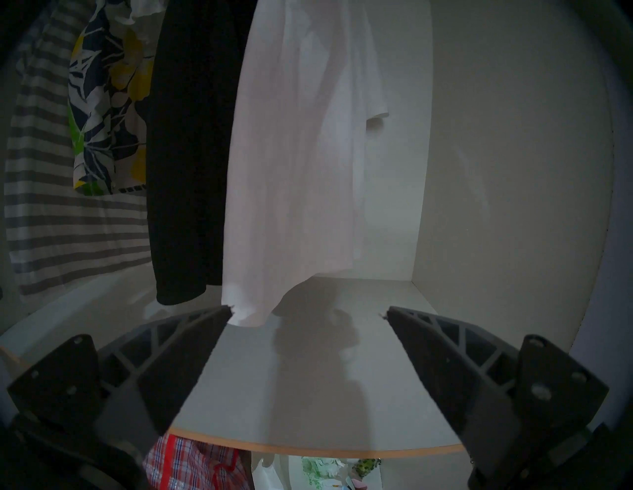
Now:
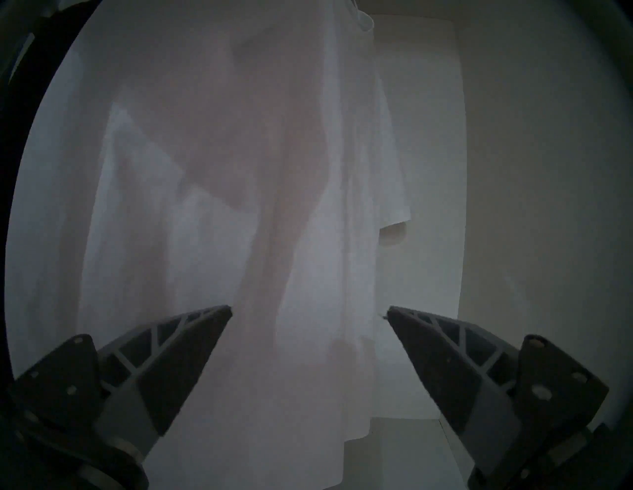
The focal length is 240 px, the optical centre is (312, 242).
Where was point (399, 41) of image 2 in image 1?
out of view
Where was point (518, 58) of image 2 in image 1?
out of view
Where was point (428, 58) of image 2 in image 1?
out of view
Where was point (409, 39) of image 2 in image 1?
out of view
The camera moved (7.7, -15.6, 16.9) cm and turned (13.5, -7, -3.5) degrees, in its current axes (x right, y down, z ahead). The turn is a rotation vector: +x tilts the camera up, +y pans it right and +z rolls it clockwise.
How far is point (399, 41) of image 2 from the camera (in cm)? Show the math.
In image 1: out of view, so can't triangulate
Estimated depth ≈ 44.7 cm
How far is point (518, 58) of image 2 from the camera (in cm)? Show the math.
In image 1: out of view, so can't triangulate
Estimated depth ≈ 25.5 cm
